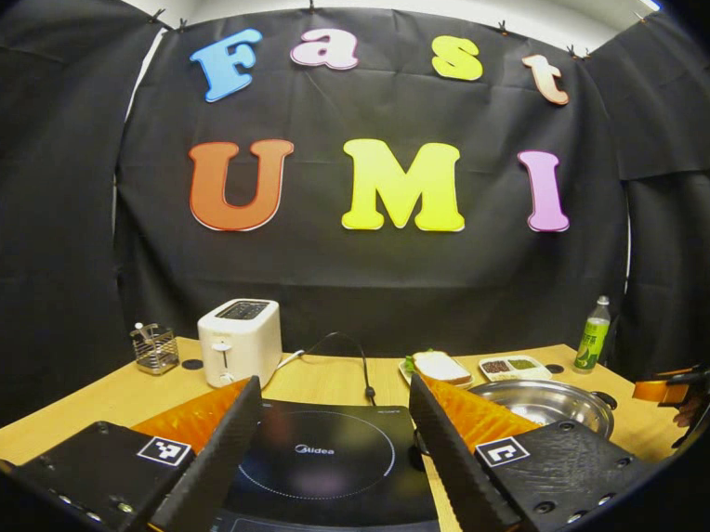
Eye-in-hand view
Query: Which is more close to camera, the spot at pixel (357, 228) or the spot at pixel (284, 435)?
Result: the spot at pixel (284, 435)
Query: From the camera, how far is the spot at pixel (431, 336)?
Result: 806 millimetres
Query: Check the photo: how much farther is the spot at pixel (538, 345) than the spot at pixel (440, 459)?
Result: 677 millimetres
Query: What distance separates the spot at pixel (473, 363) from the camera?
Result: 645 millimetres
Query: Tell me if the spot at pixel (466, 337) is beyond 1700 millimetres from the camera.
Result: no
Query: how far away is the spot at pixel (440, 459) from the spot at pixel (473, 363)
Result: 639 millimetres
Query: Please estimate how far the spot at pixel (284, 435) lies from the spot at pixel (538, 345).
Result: 796 millimetres
